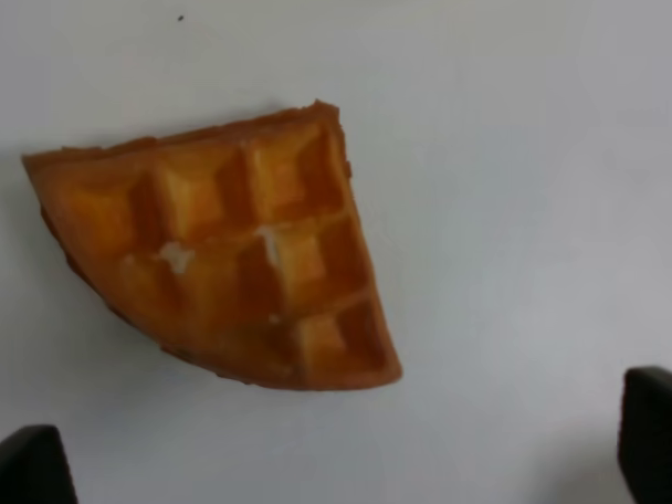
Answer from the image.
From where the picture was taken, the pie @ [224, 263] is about 0.165 meters away.
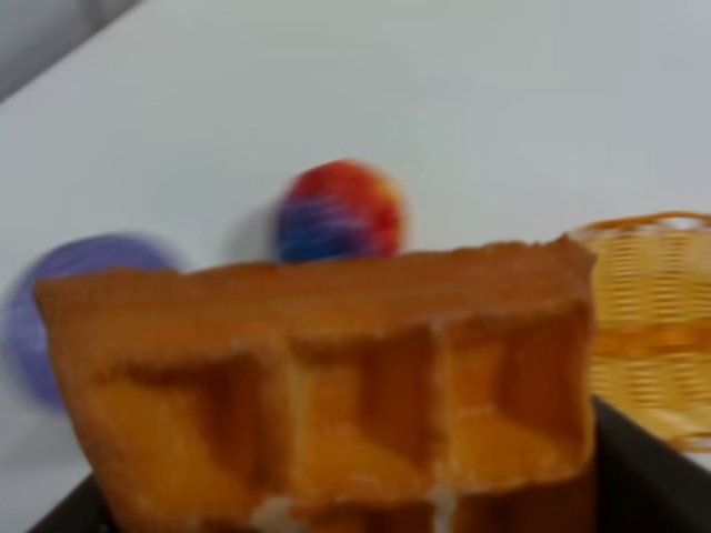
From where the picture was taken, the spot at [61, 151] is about 0.405 meters away.
